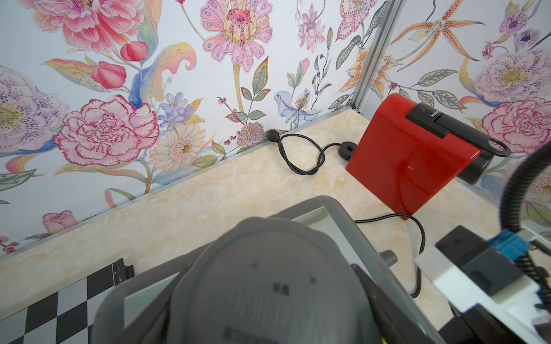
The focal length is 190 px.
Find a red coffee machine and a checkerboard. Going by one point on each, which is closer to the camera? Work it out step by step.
Red coffee machine: pixel (417, 148), depth ~ 37.1 cm
Checkerboard: pixel (56, 320), depth ~ 27.4 cm
Depths: 27.4 < 37.1
Answer: checkerboard
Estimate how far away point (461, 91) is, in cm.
51.8
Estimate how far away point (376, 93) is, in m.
0.71
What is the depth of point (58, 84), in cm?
27.6
